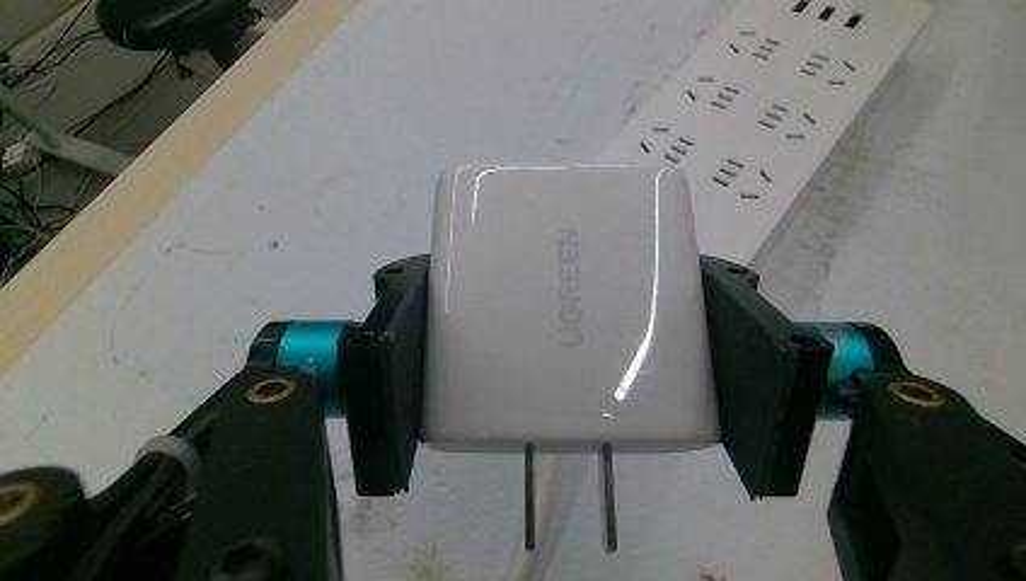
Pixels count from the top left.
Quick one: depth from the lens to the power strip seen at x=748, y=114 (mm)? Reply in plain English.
Roughly 252 mm.
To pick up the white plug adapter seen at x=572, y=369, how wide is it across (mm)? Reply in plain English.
About 50 mm, judging by the image.
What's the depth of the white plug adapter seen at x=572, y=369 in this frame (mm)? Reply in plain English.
The camera is 91 mm from the white plug adapter seen at x=572, y=369.
